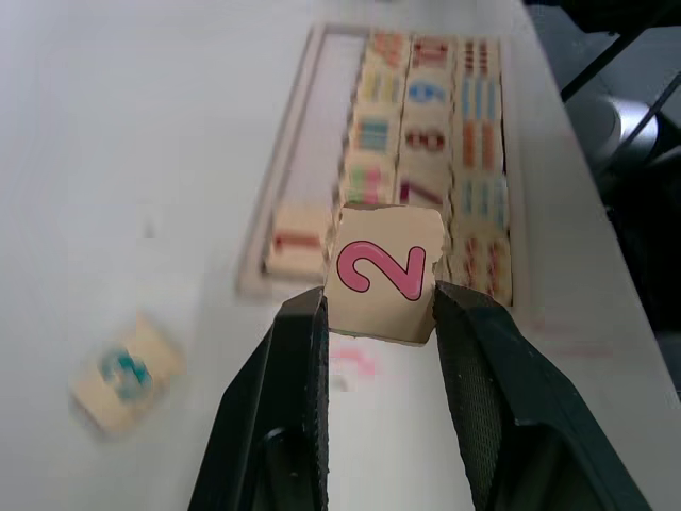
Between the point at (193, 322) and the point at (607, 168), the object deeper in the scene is the point at (607, 168).
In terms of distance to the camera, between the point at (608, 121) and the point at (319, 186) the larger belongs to the point at (608, 121).
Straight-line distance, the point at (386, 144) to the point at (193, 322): 13 cm.
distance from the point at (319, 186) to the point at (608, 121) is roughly 31 cm
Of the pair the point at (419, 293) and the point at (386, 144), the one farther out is the point at (386, 144).
